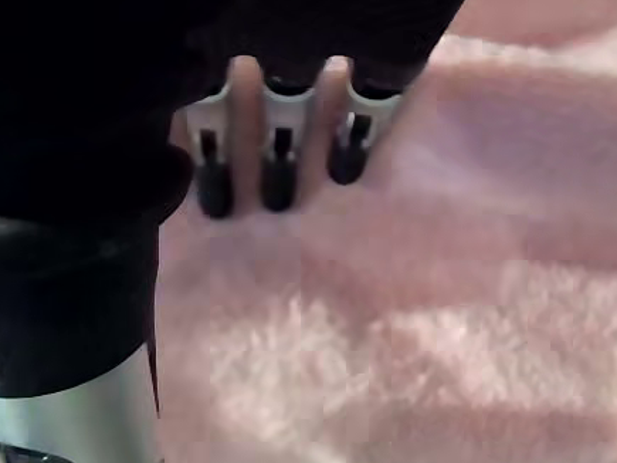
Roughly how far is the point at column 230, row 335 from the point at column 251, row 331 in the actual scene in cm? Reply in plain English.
Looks like 0.7 cm.
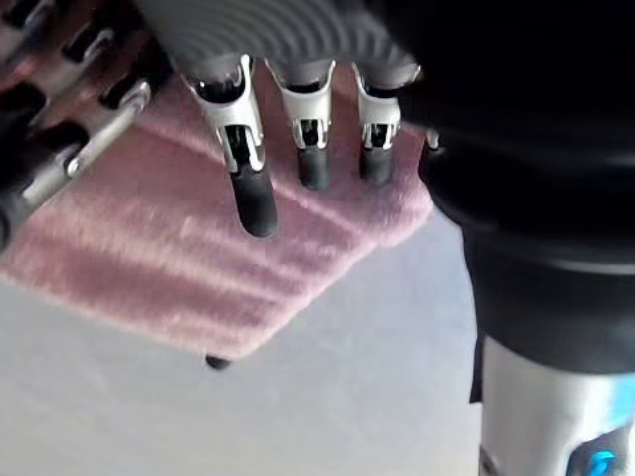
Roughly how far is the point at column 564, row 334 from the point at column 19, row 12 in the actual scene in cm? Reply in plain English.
Looks like 17.3 cm.
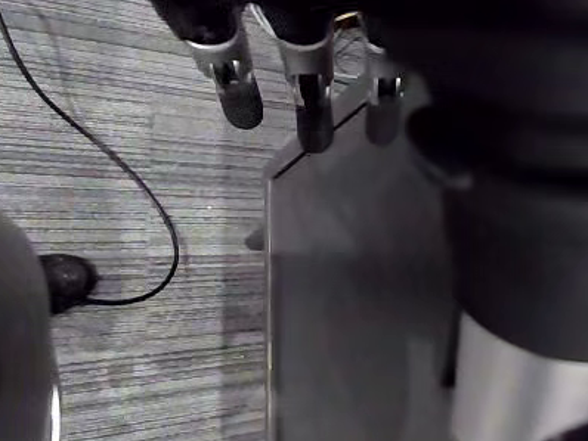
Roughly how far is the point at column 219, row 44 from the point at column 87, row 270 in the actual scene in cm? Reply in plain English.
Looks like 49.1 cm.
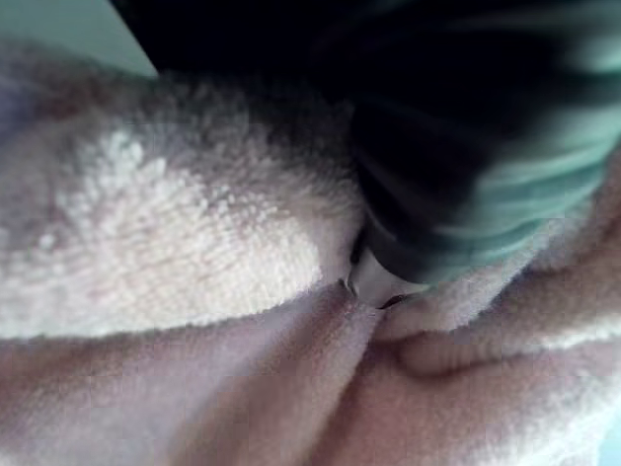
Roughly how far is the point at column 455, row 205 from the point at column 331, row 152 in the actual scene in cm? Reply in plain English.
Looks like 3.3 cm.
